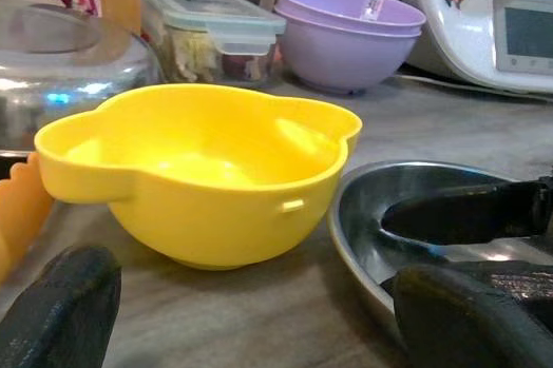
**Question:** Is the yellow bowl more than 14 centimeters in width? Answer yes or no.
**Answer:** no

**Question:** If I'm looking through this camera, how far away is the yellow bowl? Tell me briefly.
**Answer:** Somewhere near 14.4 centimeters.

